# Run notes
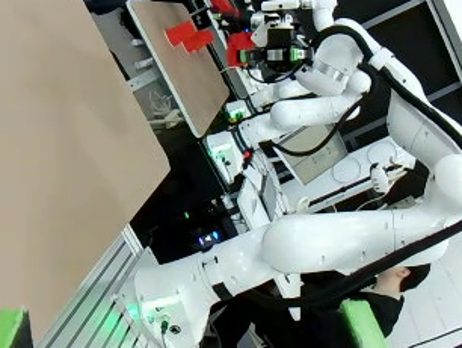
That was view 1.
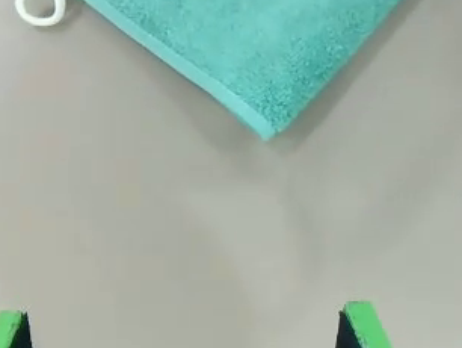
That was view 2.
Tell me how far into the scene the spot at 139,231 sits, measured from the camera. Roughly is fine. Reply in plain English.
Around 300mm.
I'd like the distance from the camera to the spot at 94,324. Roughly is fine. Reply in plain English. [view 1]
909mm.
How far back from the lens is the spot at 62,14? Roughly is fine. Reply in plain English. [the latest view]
It's about 299mm away.
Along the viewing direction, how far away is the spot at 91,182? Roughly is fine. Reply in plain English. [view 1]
Maybe 833mm.
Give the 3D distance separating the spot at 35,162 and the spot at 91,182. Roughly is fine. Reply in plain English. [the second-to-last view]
My estimate is 140mm.
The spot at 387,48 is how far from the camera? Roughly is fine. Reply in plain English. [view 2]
The spot at 387,48 sits about 302mm away.
